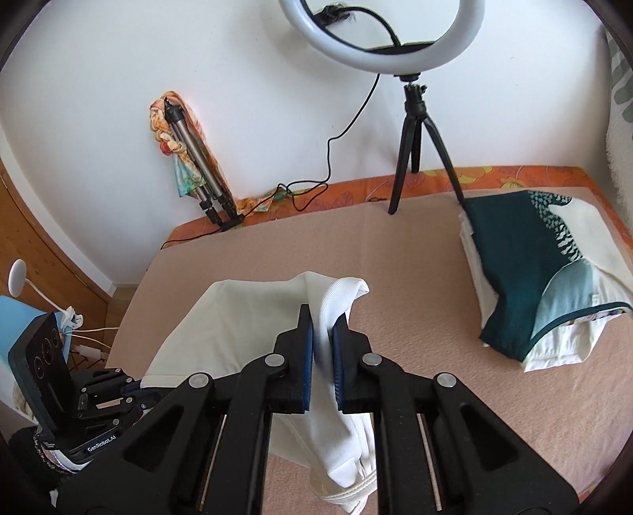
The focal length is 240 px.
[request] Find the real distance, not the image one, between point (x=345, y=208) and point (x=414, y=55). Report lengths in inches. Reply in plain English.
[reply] Approximately 11.1 inches.
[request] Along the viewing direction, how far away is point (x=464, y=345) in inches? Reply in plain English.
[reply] Close to 8.0 inches.
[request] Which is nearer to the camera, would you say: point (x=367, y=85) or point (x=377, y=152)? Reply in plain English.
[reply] Point (x=367, y=85) is nearer.
